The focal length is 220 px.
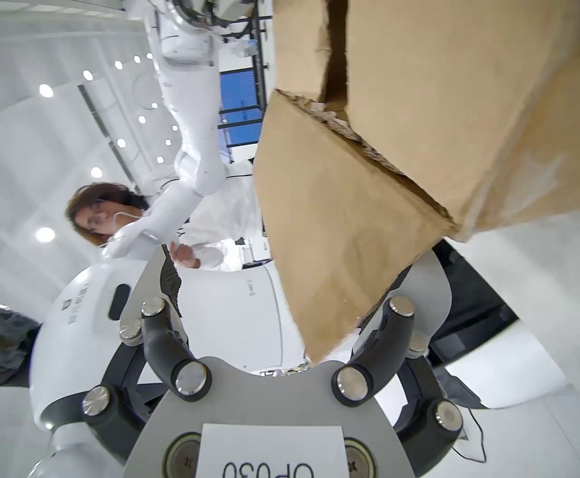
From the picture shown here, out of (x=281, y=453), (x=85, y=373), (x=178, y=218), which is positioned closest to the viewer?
(x=281, y=453)

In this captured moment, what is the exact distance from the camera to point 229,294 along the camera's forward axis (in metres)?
0.399

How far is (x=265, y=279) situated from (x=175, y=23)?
16.65 inches

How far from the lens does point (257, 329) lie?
369 millimetres

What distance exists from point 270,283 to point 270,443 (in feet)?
1.220

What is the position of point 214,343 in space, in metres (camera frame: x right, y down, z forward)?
(-0.110, 0.187, 0.352)

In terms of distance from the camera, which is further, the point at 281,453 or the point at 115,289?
the point at 115,289

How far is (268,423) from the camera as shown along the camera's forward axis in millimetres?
47

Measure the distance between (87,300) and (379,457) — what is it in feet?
1.433

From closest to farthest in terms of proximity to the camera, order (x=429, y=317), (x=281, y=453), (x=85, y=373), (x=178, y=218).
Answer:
(x=281, y=453) → (x=429, y=317) → (x=85, y=373) → (x=178, y=218)

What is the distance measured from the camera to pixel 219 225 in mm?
818

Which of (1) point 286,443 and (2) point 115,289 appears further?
(2) point 115,289

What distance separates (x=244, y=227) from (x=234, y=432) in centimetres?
80.1

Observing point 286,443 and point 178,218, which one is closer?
point 286,443

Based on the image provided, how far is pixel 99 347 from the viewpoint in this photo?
0.965 ft

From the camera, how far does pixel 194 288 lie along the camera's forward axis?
15.88 inches

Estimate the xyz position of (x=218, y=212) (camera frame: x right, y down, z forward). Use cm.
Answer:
(-23.4, -6.4, 80.4)

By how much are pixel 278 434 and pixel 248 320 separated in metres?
0.353

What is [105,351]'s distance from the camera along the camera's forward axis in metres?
0.293

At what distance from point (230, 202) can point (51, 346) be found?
594 mm

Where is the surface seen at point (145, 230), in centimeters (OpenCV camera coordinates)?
(-34.0, 0.2, 53.9)

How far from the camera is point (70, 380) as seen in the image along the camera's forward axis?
0.270 metres

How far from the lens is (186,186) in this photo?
0.554m
